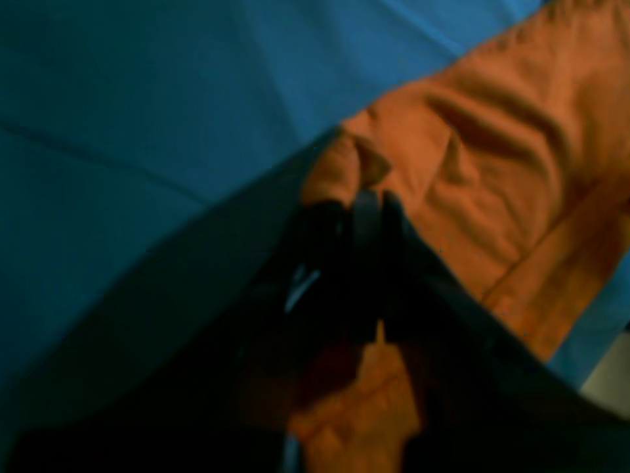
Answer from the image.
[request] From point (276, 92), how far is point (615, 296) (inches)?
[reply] 14.6 in
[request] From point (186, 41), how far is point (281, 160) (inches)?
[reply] 2.7 in
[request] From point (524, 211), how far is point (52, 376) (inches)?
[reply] 11.3 in
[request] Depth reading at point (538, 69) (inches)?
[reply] 10.1 in
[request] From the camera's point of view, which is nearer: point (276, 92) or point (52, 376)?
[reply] point (52, 376)
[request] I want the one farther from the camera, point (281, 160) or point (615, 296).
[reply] point (615, 296)
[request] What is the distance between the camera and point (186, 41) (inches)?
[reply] 6.8 in
